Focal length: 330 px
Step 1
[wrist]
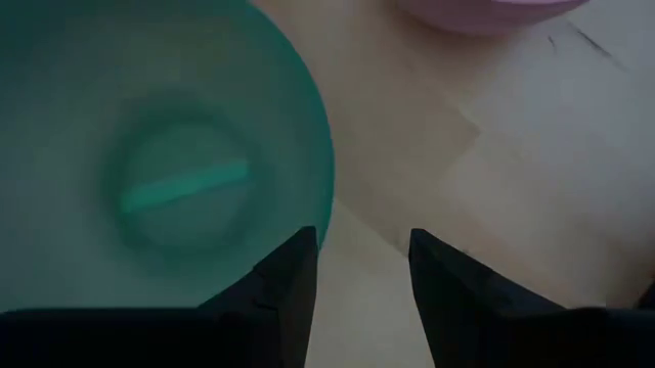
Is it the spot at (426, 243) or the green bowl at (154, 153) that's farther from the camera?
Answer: the green bowl at (154, 153)
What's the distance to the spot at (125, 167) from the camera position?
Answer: around 0.193 meters
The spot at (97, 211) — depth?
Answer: around 0.192 meters
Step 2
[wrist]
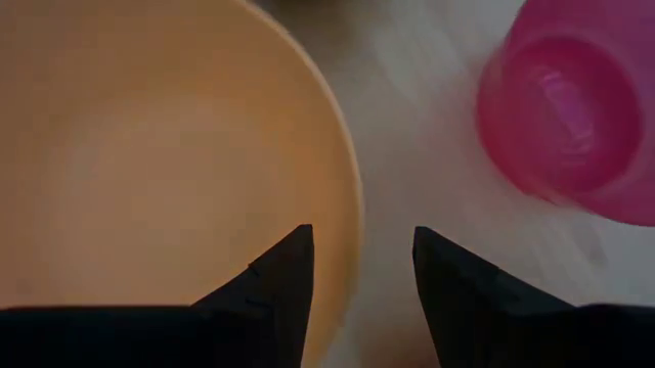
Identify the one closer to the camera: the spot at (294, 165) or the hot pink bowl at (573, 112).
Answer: the spot at (294, 165)
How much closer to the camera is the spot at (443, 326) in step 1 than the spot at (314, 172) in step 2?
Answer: 0.063 meters
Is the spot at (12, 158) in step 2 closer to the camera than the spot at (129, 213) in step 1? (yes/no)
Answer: yes
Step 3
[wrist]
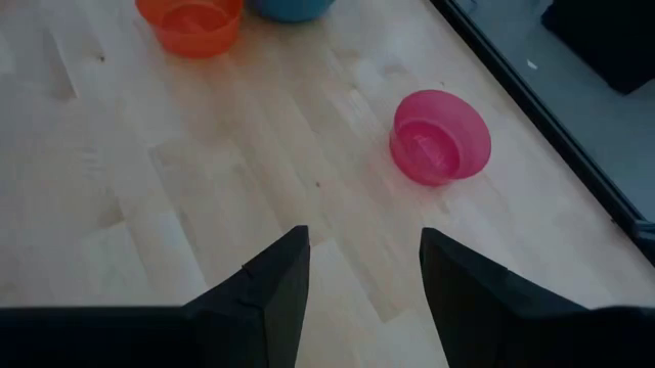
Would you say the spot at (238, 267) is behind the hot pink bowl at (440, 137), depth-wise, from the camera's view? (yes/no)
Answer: no
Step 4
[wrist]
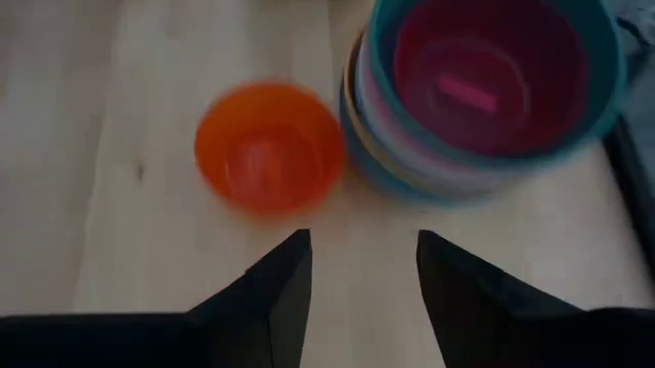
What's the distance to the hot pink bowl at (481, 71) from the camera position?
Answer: around 0.250 meters
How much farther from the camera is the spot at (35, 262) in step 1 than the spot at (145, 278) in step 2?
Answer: 0.025 meters
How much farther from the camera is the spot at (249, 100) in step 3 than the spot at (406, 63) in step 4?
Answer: 0.163 meters
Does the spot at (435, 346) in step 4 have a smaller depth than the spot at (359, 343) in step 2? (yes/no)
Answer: no
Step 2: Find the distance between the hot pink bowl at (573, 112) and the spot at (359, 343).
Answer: around 0.172 meters
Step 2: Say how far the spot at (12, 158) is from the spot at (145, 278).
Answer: around 0.079 meters
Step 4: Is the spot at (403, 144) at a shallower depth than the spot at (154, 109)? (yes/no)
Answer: yes
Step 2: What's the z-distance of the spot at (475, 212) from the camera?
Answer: around 0.177 meters
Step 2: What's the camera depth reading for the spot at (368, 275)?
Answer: around 0.171 meters
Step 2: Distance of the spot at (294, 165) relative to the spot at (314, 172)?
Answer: around 0.015 meters
